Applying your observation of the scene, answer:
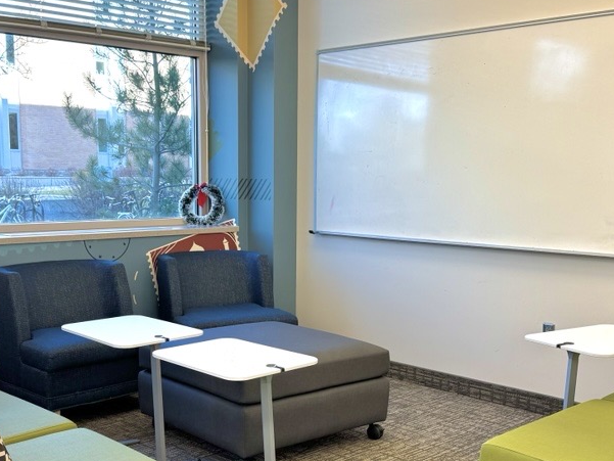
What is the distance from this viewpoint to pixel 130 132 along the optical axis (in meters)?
5.34

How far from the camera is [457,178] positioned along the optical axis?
15.5ft

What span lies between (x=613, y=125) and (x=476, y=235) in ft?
3.19

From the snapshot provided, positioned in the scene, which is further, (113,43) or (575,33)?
(113,43)

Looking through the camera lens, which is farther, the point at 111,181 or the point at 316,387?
the point at 111,181

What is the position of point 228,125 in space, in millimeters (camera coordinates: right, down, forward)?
(-548, -728, 5642)

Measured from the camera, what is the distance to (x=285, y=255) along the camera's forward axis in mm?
5686

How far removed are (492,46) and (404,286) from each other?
1.53m

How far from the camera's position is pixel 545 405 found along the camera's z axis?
4.39 meters

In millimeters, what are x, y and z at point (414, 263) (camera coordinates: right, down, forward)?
(665, 205, 4997)

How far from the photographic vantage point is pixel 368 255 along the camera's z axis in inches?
208

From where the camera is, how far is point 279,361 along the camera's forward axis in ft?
9.77

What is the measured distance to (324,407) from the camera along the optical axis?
3.72 metres

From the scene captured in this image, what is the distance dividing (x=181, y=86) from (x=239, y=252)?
4.16ft

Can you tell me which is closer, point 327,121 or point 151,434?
point 151,434

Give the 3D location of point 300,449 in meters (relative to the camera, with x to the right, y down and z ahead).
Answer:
(-0.03, 1.06, 3.84)

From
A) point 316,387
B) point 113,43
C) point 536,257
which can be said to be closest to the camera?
point 316,387

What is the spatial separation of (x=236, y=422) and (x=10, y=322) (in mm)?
1518

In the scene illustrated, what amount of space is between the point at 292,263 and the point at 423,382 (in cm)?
133

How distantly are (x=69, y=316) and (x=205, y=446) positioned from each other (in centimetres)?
118

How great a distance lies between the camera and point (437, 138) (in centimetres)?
481

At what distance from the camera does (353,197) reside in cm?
533

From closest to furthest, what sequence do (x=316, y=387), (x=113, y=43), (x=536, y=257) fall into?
(x=316, y=387)
(x=536, y=257)
(x=113, y=43)
